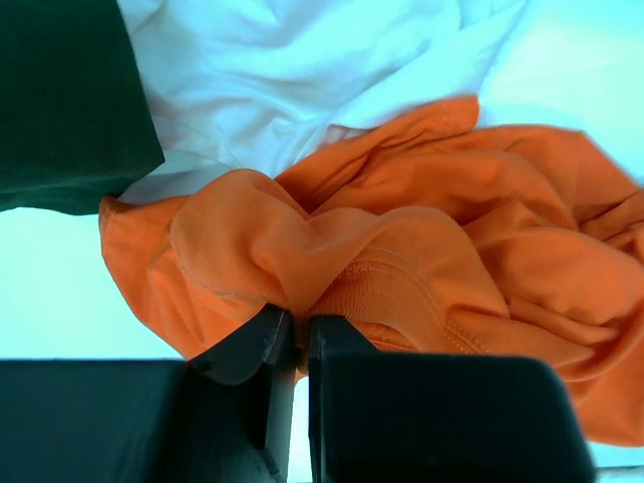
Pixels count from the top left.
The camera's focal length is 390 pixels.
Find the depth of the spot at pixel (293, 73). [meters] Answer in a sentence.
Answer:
The distance between the lens and the spot at pixel (293, 73) is 0.208 meters.
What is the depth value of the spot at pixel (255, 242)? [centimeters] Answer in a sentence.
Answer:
The distance between the lens and the spot at pixel (255, 242) is 13.3 centimeters.
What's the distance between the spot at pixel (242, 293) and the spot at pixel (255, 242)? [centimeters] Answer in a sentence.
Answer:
The actual distance between the spot at pixel (242, 293) and the spot at pixel (255, 242) is close to 1.8 centimeters.
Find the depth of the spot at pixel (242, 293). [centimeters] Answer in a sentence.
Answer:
The distance between the lens and the spot at pixel (242, 293) is 12.9 centimeters.
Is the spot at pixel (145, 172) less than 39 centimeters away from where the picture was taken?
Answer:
Yes.
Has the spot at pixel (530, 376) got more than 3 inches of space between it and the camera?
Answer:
No.
